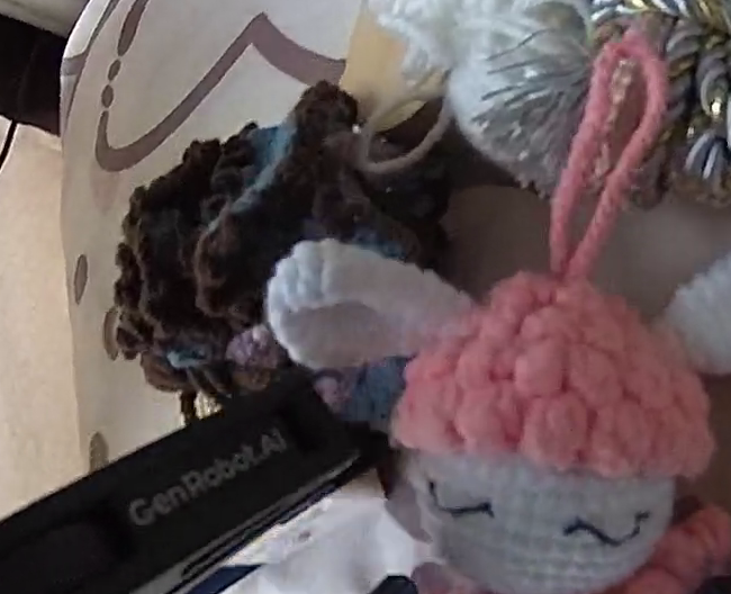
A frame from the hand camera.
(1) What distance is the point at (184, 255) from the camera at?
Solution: 18.5 centimeters
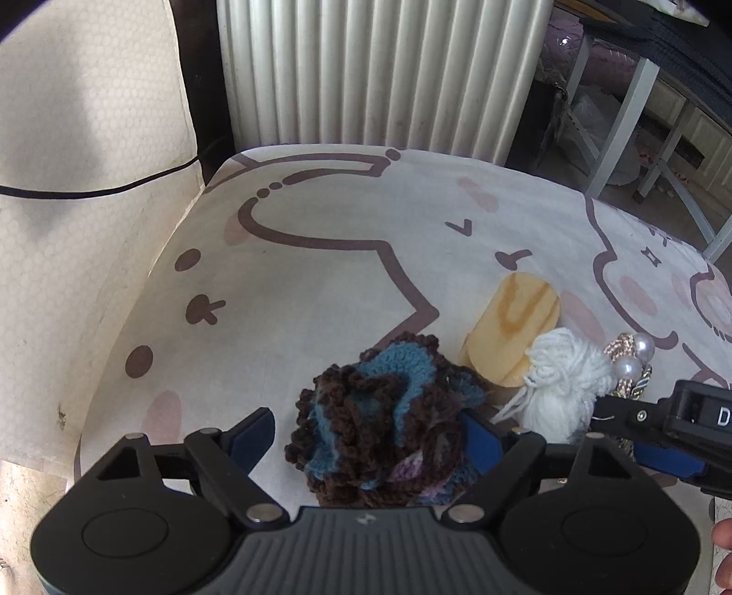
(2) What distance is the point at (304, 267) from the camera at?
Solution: 23.0 centimeters
